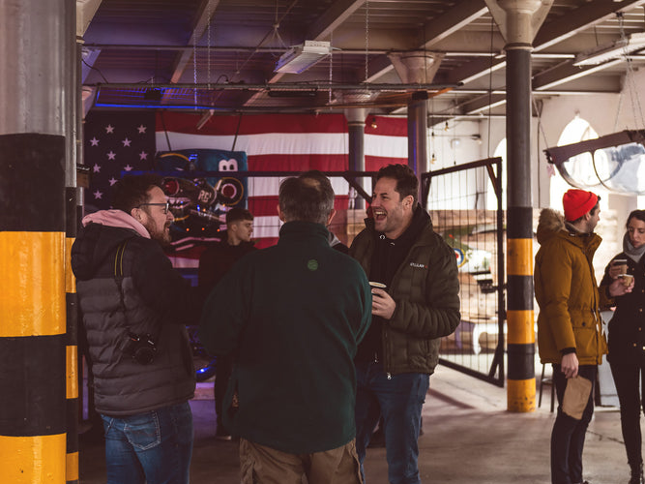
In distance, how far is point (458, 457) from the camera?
6.70 meters

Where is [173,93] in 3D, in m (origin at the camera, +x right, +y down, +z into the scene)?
(-2.46, -2.46, 14.56)

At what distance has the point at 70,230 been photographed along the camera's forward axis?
5192 mm

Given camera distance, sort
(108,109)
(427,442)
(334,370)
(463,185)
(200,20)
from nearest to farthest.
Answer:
(334,370) < (427,442) < (200,20) < (108,109) < (463,185)

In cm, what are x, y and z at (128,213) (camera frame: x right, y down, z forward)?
(-74, -11, 332)

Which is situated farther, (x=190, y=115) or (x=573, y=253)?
(x=190, y=115)

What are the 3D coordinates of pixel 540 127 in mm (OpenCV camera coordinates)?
(4798, -2533, 20092)

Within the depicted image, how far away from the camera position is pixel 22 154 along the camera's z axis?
256 cm

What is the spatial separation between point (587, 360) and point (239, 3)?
7.26 meters

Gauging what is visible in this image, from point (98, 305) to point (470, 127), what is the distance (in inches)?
823

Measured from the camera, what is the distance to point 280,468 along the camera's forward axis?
291 cm

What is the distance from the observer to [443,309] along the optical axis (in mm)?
3901

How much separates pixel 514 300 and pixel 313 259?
6286mm

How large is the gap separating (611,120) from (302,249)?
15747 millimetres

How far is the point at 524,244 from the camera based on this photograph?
8777 mm

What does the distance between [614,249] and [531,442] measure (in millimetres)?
8600

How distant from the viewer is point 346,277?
2.93m

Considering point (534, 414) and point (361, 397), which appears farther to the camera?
point (534, 414)

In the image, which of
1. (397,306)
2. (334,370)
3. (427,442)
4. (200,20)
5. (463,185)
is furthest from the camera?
(463,185)

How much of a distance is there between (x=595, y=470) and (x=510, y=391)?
259cm

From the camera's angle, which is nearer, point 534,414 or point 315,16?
point 534,414

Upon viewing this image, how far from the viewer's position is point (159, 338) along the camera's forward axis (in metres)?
3.23

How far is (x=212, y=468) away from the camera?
6206 mm
